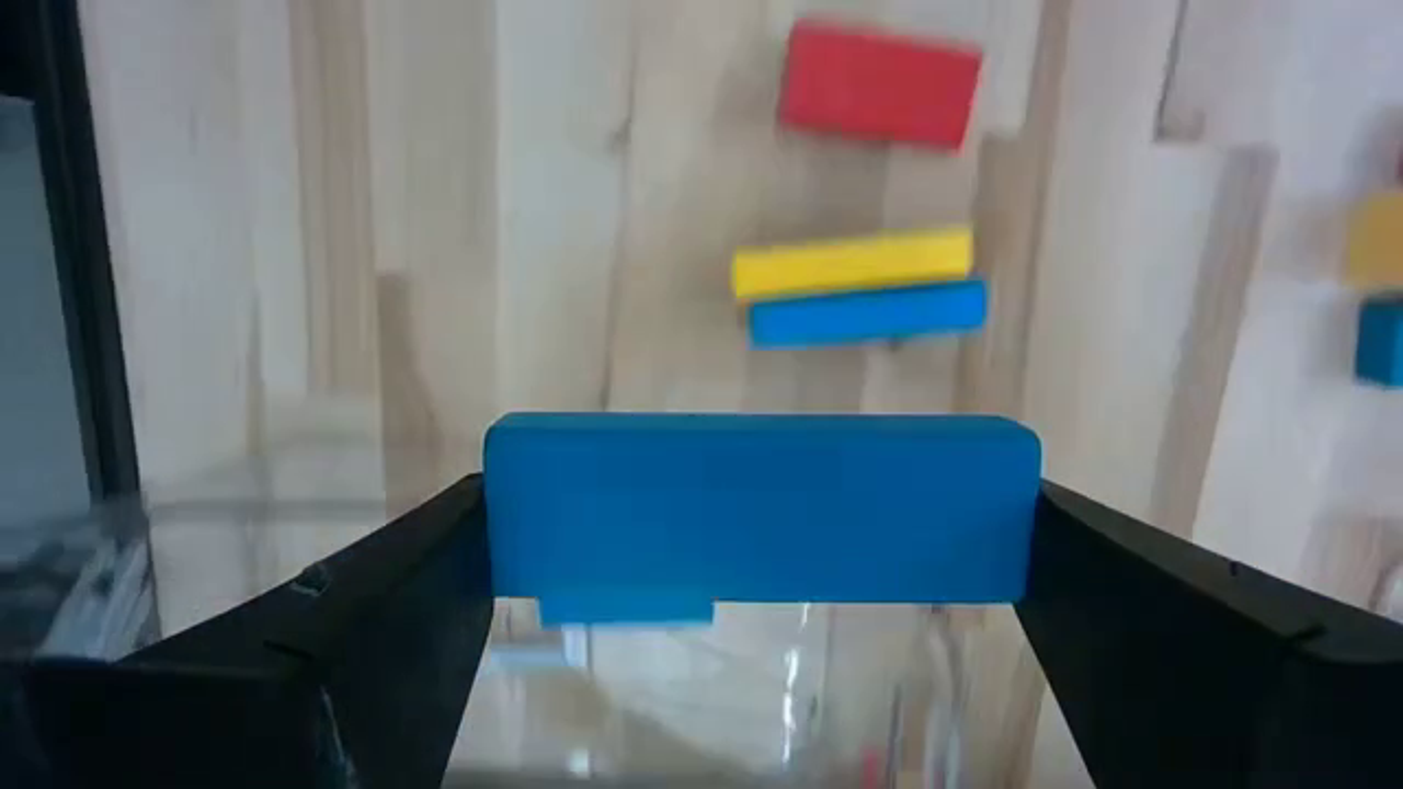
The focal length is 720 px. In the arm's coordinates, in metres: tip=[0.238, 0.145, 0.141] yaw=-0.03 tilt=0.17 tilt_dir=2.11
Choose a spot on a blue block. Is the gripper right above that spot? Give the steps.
Blue block: pixel (761, 509)
Where the gripper would land: (768, 509)
Error right in the picture ≈ -0.001 m
Error up in the picture ≈ 0.006 m
Picture right, in the arm's axes = (cos(yaw), sin(yaw)) = (cos(-0.03), sin(-0.03)) = (1.000, -0.030)
Picture up, in the arm's axes = (-sin(yaw), cos(yaw)) = (0.030, 1.000)
Move = error right · picture right + error up · picture up = -0.001 · (1.000, -0.030) + 0.006 · (0.030, 1.000) = (-0.001, 0.006) m
New position = tip + move = (0.238, 0.145) + (-0.001, 0.006) = (0.237, 0.151) m
Distance to move = √((-0.001)² + 0.006²) = 0.006 m
Lined up (within 0.02 m)? 0.006 < 0.02, so yes
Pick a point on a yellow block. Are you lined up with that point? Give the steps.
Yellow block: pixel (853, 261)
Where the gripper would land: (768, 509)
Error right in the picture ≈ 0.026 m
Error up in the picture ≈ 0.033 m
Picture right, in the arm's axes = (cos(yaw), sin(yaw)) = (cos(-0.03), sin(-0.03)) = (1.000, -0.030)
Picture up, in the arm's axes = (-sin(yaw), cos(yaw)) = (0.030, 1.000)
Move = error right · picture right + error up · picture up = 0.026 · (1.000, -0.030) + 0.033 · (0.030, 1.000) = (0.027, 0.032) m
New position = tip + move = (0.238, 0.145) + (0.027, 0.032) = (0.265, 0.177) m
Distance to move = √(0.027² + 0.032²) = 0.042 m
Lined up (within 0.02 m)? 0.042 ≥ 0.02, so no
